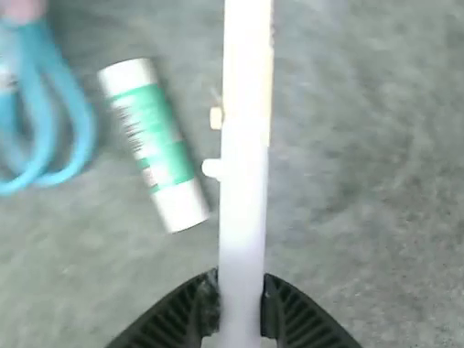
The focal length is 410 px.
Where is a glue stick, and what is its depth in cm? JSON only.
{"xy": [128, 81], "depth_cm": 18.7}
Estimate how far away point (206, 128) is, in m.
0.210
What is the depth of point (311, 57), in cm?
20.7
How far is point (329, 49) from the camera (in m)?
0.207
